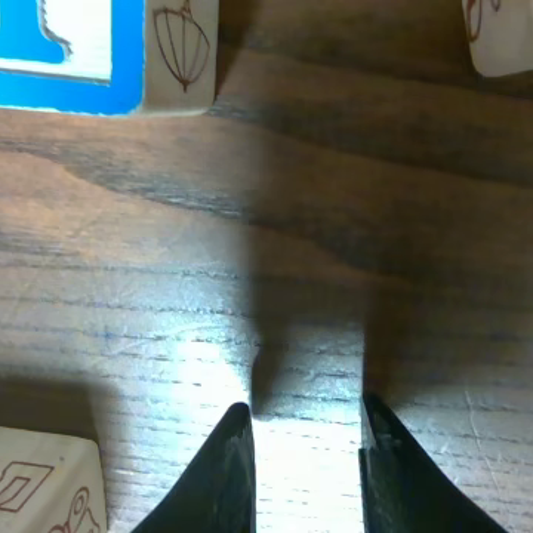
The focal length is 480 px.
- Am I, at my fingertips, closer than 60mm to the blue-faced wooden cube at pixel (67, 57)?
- no
